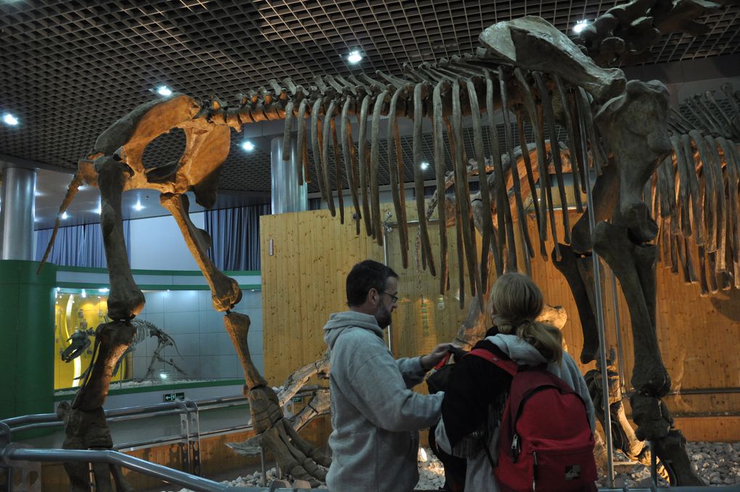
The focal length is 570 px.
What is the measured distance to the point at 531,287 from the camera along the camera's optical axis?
178 cm

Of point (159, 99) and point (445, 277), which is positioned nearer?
point (445, 277)

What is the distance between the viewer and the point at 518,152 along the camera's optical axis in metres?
5.02

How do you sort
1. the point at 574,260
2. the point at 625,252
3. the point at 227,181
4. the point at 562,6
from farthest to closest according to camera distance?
the point at 227,181 > the point at 562,6 > the point at 574,260 > the point at 625,252

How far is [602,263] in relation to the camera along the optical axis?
6.34 m

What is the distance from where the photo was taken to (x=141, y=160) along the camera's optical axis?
14.6 feet

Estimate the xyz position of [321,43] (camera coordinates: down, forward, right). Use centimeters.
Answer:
(-252, 710, -60)

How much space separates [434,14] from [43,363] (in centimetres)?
829

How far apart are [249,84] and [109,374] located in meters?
5.50

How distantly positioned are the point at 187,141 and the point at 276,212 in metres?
4.24

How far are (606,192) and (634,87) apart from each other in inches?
36.5

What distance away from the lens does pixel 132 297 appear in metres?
3.60

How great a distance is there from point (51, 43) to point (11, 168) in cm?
453

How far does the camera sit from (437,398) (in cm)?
185

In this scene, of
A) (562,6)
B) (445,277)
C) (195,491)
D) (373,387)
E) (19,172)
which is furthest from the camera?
(19,172)

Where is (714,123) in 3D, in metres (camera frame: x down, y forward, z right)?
(-1.14, 5.32, 3.21)

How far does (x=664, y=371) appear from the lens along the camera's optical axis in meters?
2.58

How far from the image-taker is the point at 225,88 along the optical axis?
321 inches

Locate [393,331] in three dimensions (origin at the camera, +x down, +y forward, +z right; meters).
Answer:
(1.20, 8.05, 0.33)

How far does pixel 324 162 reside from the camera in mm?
3887

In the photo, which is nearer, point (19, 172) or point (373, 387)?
point (373, 387)

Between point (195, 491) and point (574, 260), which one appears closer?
point (195, 491)

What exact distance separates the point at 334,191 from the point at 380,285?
1198cm
